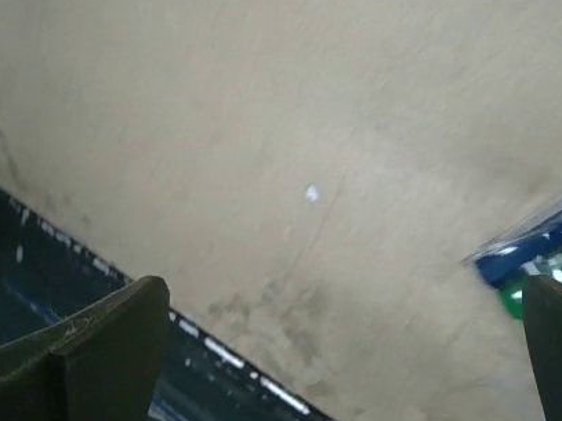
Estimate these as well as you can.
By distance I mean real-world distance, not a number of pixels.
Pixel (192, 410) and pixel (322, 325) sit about 4.3 in from each other.
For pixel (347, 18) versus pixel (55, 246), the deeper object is pixel (55, 246).
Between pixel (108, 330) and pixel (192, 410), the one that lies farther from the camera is pixel (192, 410).
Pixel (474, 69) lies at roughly 7.1 in from the camera.
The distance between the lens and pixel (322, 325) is 9.9 in.
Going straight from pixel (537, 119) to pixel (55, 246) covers 11.6 in.
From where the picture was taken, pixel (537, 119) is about 6.8 in away.
